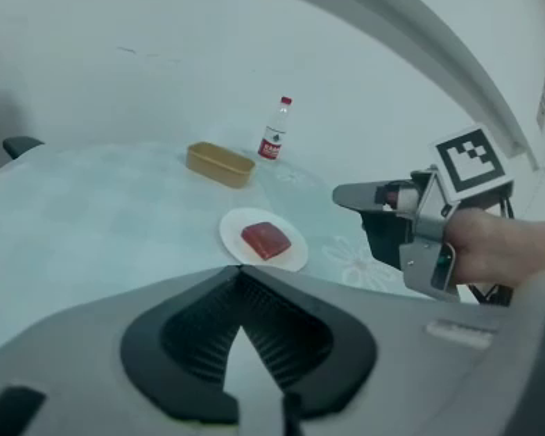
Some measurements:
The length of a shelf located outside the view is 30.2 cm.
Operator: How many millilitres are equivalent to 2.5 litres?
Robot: 2,500 millilitres
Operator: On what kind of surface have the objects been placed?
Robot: A table with a pale, patterned covering
Operator: Give the depth of the meat located at 265,240 relative to the camera.
Robot: It's roughly 13.0 inches from the lens.
Operator: Which is the more distant of the plate located at 235,229 and the spot at pixel 390,202?
Robot: It would be the plate located at 235,229.
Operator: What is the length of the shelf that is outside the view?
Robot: The shelf is 30.2 cm long.
Operator: I need to know if the spot at pixel 293,240 is closer than 6 inches to the camera.
Robot: No.
Operator: Find the depth of the spot at pixel 241,182.
Robot: Roughly 18.9 inches from the viewpoint.
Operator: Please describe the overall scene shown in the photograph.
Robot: A table with a pale, patterned covering stands before a plain, light-coloured wall, holding a white plate with a reddish item, a yellowish-brown rectangular container and a clear bottle with a red cap. On the right, a hand holds a gripper device bearing a black-and-white square marker. The jaws of another gripper appear in the foreground.
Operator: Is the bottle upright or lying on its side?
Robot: Upright
